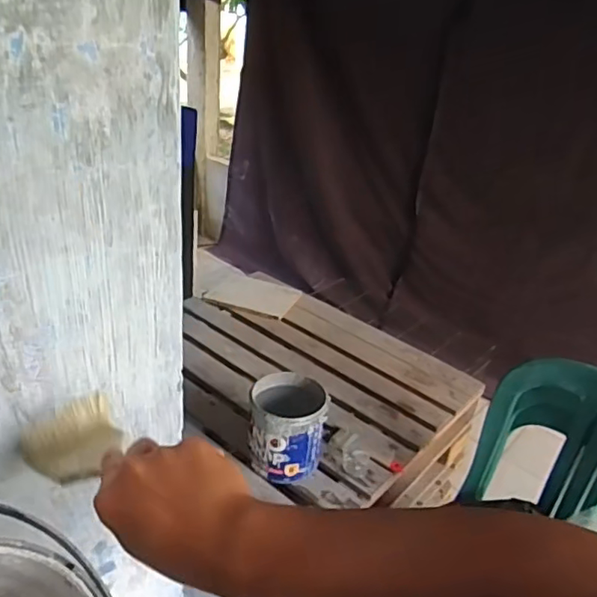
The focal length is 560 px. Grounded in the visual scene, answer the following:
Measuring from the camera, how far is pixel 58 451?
1.657 ft

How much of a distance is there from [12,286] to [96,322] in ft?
0.278

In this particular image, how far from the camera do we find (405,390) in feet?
5.471

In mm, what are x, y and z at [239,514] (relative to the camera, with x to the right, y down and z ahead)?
(-39, 141, 364)

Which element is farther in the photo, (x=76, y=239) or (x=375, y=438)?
(x=375, y=438)

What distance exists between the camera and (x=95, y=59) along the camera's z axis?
0.407 m

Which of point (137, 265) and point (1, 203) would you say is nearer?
point (1, 203)

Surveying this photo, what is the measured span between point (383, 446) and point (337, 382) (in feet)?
0.981

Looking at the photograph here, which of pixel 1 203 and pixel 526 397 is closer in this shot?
pixel 1 203

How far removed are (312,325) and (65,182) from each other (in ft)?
5.172

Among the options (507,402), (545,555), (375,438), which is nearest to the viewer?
(545,555)

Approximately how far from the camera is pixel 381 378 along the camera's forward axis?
1.732 m

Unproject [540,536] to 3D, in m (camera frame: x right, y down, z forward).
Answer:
(0.138, 0.136, 0.320)

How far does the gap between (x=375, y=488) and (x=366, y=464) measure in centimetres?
6.0

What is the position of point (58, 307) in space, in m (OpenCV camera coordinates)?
(-0.199, 0.008, 0.464)

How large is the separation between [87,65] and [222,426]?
47.99 inches

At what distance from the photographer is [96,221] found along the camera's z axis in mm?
459

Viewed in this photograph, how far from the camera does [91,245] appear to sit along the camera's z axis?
0.464 metres

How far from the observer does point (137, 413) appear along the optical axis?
575 mm

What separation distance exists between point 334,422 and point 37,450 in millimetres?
1073

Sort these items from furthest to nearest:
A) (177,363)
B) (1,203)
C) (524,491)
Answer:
(524,491) → (177,363) → (1,203)

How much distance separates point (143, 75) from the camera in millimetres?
438

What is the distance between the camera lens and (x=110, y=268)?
0.487 m
